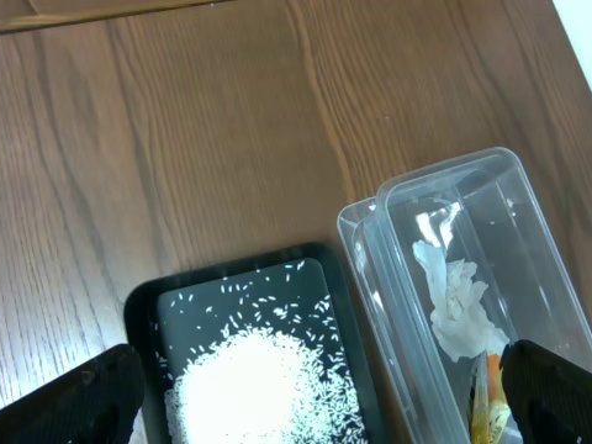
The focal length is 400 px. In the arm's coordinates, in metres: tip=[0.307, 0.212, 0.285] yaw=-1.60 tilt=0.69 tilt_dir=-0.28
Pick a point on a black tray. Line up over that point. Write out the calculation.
Black tray: at (148, 327)
Spot straight below the gripper: (254, 320)
Error right in the image: about -0.094 m
Error up in the image: about -0.008 m
Image right, in the arm's axes = (cos(yaw), sin(yaw)) = (cos(-1.60), sin(-1.60)) = (-0.029, -1.000)
Image up, in the arm's axes = (-sin(yaw), cos(yaw)) = (1.000, -0.029)
Move = error right * image right + error up * image up = -0.094 * (-0.029, -1.000) + (-0.008) * (1.000, -0.029) = (-0.005, 0.094) m
New position = tip + move = (0.307, 0.212) + (-0.005, 0.094) = (0.302, 0.306) m
Length of the move = sqrt((-0.005)^2 + 0.094^2) = 0.094 m
Already lined up (within 0.02 m)? 0.094 >= 0.02, so no
